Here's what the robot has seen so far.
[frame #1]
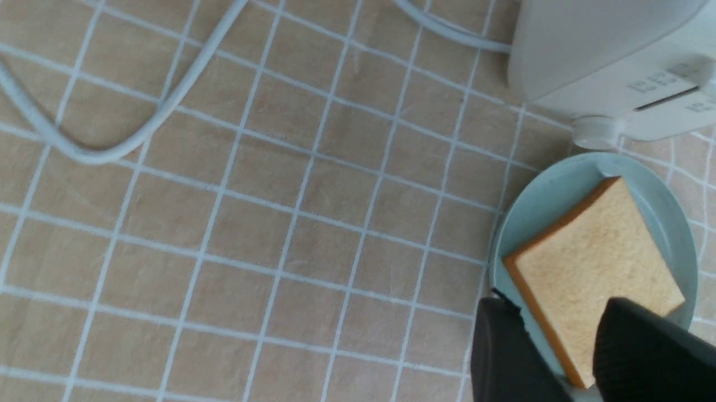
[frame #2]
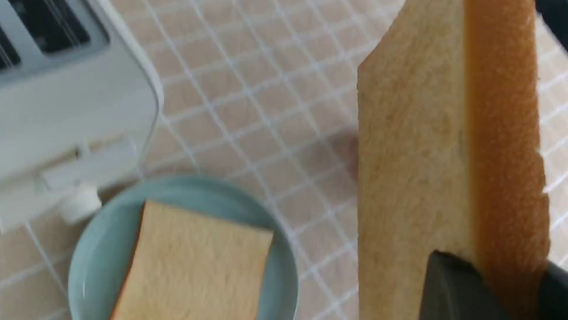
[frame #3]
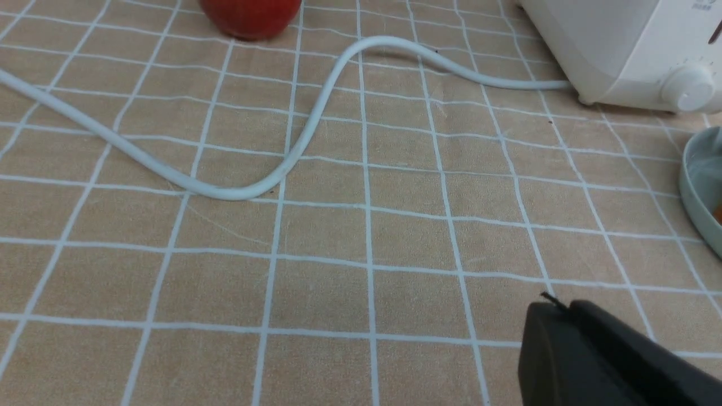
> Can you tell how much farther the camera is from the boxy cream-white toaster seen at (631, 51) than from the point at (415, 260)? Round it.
7 centimeters.
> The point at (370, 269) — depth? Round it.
26 centimeters.
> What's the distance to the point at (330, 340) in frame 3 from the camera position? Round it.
23 centimeters.
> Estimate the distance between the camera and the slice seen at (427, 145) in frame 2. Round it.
13 centimeters.
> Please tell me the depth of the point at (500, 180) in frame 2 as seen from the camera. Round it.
10 centimeters.
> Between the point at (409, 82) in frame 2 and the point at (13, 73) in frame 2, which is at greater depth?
The point at (13, 73) in frame 2.
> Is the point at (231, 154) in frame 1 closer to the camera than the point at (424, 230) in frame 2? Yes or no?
No.
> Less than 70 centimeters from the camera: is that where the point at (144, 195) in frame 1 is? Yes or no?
Yes.
